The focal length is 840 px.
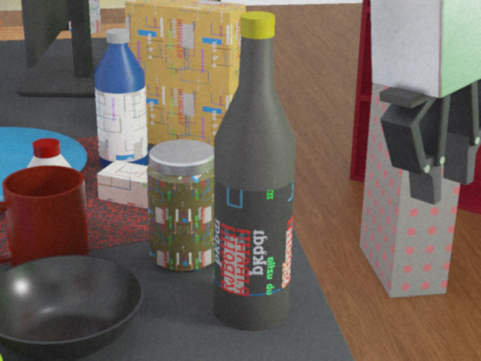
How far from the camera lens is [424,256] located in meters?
2.267

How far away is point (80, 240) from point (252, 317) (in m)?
0.208

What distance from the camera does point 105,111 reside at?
1.135 m

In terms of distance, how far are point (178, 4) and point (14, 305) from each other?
52.8 cm

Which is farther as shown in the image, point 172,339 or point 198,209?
point 198,209

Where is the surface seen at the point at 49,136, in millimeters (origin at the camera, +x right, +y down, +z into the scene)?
(-278, -64, 1232)

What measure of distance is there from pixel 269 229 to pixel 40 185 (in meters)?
0.290

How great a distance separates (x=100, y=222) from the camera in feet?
3.363

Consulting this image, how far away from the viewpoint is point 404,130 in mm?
475

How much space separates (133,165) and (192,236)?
0.228 metres

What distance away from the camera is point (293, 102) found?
3793mm

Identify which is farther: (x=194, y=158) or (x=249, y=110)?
(x=194, y=158)

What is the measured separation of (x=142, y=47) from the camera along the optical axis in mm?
1205

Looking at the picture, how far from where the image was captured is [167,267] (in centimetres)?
91.6

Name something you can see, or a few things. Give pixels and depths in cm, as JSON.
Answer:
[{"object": "bottle", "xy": [253, 191], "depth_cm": 76.0}, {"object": "jar", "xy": [181, 204], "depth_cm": 88.1}]

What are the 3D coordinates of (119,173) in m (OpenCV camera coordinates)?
(-0.153, -0.009, 1.071)

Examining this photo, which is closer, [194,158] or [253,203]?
[253,203]

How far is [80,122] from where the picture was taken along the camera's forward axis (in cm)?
134.1
